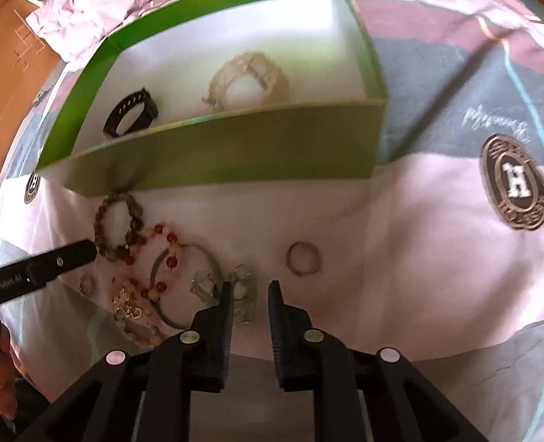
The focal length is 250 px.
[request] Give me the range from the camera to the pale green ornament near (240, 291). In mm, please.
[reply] 146 millimetres
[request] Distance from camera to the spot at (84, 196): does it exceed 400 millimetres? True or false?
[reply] false
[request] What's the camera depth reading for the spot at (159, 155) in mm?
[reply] 134 millimetres
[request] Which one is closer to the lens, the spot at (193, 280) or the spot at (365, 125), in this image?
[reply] the spot at (365, 125)
